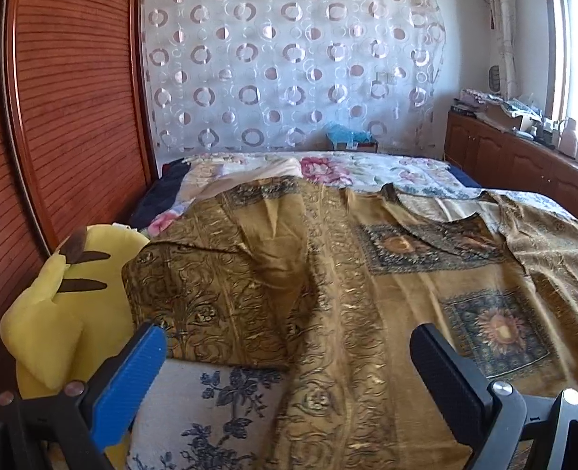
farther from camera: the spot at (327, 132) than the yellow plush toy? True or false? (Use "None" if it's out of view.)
True

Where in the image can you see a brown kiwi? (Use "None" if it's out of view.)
None

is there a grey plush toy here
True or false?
False

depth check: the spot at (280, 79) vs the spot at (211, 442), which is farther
The spot at (280, 79)

